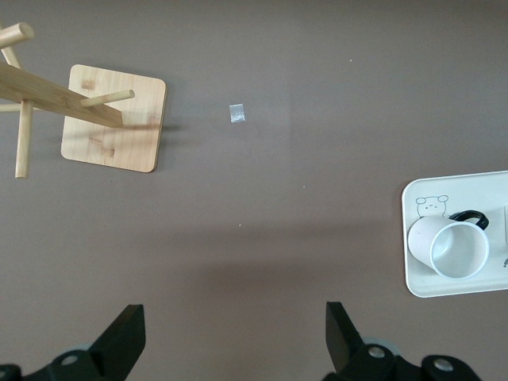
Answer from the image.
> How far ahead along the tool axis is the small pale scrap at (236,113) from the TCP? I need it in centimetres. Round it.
38 centimetres.
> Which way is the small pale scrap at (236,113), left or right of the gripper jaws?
Left.
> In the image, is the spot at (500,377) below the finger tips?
Yes.
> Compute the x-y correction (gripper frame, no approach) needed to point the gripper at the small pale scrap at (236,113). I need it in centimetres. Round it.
Left 2 centimetres, up 17 centimetres.
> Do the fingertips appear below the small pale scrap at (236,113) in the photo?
Yes.
